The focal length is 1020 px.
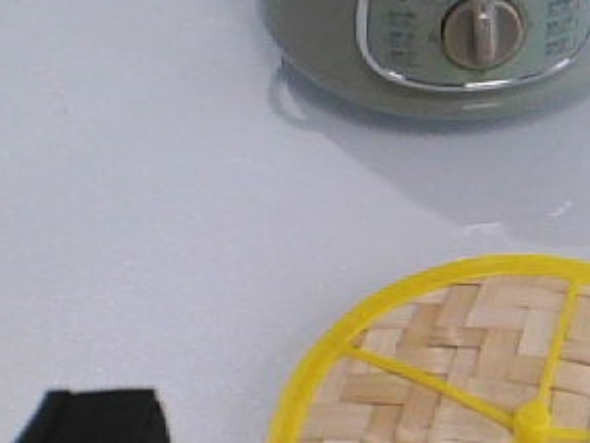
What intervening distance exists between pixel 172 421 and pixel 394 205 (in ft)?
0.542

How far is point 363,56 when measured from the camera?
0.531 metres

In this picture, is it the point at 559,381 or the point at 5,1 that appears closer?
the point at 559,381

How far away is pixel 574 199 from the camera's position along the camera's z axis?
53.7 centimetres

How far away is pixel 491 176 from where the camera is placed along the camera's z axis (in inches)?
21.86

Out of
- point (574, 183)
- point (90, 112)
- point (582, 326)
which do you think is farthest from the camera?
point (90, 112)

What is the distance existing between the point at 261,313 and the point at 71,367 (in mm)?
94

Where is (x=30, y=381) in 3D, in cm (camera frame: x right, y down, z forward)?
(-12.4, 7.5, 49.3)

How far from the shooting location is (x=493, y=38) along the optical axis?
0.501m

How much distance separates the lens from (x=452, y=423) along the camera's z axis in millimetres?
412

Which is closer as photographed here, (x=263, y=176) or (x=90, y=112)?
(x=263, y=176)

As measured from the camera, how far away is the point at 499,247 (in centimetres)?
52.1

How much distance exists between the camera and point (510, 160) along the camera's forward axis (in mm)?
562

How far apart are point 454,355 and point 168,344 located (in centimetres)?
14.4

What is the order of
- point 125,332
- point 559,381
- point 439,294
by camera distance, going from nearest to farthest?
point 559,381, point 439,294, point 125,332

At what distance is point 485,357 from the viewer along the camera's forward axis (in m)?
0.435

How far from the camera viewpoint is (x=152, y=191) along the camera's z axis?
575 mm

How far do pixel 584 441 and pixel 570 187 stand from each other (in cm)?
18.4

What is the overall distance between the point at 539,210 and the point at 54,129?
0.951 feet

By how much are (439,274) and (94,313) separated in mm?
173

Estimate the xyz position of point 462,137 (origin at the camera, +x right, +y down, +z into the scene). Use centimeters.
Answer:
(9.6, -4.8, 57.8)

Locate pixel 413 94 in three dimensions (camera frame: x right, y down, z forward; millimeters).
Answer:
(63, -68, 543)

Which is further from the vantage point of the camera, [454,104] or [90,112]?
[90,112]
